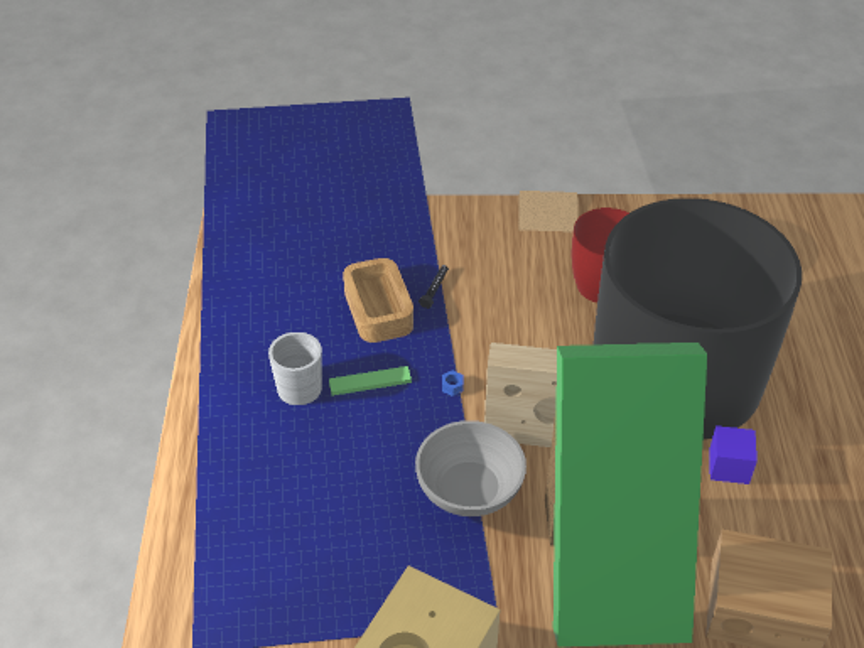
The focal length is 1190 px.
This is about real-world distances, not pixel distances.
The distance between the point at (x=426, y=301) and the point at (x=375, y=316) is 51 millimeters.
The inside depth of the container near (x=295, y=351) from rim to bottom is 47 millimeters.
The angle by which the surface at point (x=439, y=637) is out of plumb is 90°.
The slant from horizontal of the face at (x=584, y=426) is 60°.
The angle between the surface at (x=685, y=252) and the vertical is 1°.
